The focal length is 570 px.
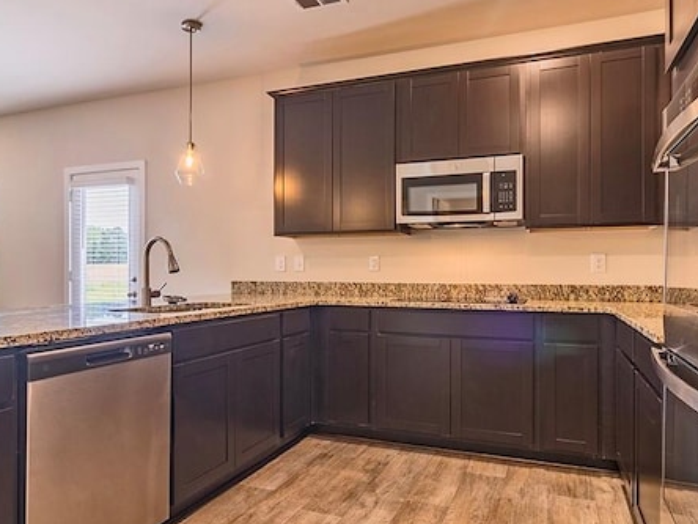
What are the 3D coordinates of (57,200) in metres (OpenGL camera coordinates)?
(-2.71, 0.57, -5.17)

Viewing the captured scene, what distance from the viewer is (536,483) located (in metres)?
3.03

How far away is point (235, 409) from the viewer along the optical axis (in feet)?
9.28

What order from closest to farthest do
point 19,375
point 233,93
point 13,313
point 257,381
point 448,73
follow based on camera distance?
point 19,375, point 13,313, point 257,381, point 448,73, point 233,93

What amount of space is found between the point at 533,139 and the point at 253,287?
227cm

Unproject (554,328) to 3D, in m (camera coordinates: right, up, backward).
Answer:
(1.13, -0.37, -3.28)

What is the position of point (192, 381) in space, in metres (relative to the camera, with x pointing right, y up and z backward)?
(-0.69, -0.53, -2.48)

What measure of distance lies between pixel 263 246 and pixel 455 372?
1.84m

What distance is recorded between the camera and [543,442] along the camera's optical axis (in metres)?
3.28

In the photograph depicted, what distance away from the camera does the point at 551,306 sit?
130 inches

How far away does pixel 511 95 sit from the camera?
11.9 feet

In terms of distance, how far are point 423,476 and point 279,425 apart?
861 mm

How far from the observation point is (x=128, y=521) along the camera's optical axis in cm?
205

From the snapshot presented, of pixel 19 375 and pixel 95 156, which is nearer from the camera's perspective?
pixel 19 375

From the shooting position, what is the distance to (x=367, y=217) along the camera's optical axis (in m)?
3.92

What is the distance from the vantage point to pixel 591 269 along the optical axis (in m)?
3.71

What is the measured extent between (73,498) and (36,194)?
4.24 meters

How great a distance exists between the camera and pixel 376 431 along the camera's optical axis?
3.67m

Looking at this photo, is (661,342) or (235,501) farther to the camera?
(235,501)

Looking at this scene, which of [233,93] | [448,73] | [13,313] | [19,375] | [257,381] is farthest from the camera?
[233,93]

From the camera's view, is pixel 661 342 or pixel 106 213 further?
pixel 106 213

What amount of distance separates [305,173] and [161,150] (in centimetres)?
154

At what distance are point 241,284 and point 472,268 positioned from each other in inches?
70.6
